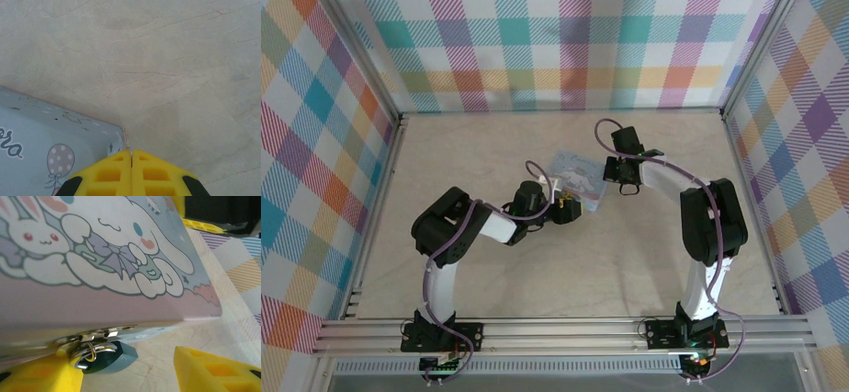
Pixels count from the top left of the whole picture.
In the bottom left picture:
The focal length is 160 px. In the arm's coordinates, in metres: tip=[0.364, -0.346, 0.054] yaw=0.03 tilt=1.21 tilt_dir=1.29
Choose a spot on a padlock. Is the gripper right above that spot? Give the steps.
Padlock: pixel (112, 360)
Spot straight below the gripper: (129, 355)
Error right in the picture ≈ -0.012 m
Error up in the picture ≈ -0.005 m
Picture right, in the arm's axes = (cos(yaw), sin(yaw)) = (cos(0.03), sin(0.03)) = (1.000, 0.030)
Picture up, in the arm's axes = (-sin(yaw), cos(yaw)) = (-0.030, 1.000)
Move = error right × picture right + error up × picture up = -0.012 × (1.000, 0.030) + (-0.005) × (-0.030, 1.000) = (-0.012, -0.005) m
Goal = tip + move = (0.364, -0.346) + (-0.012, -0.005) = (0.352, -0.351) m
Length of the move = √((-0.012)² + (-0.005)²) = 0.013 m
Lined up (within 0.02 m)? 0.013 < 0.02, so yes
